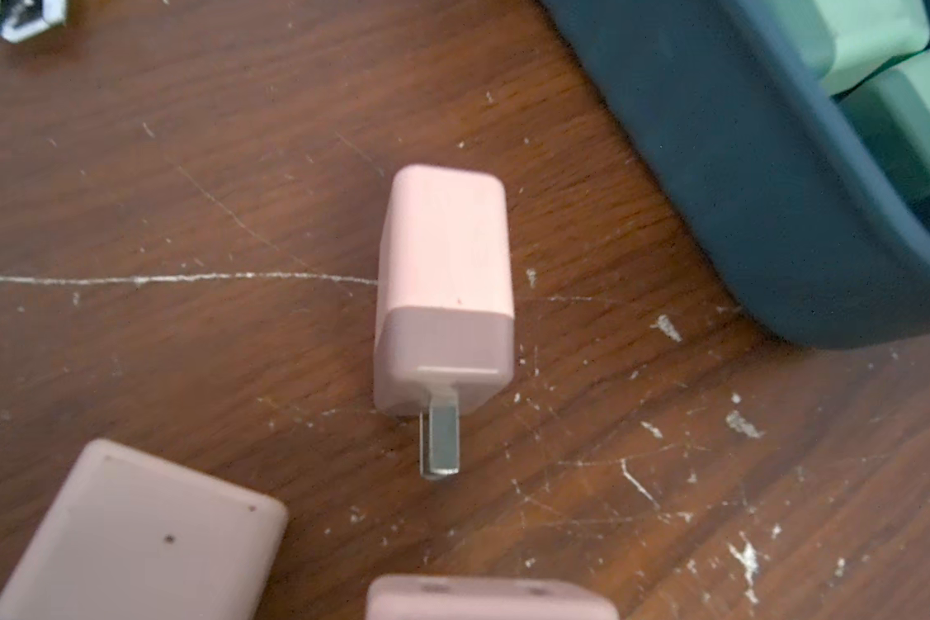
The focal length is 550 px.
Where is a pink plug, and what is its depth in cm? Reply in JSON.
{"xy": [443, 310], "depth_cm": 11.1}
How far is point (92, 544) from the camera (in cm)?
9.9
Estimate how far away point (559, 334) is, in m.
0.16
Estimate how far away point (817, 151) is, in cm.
12.5
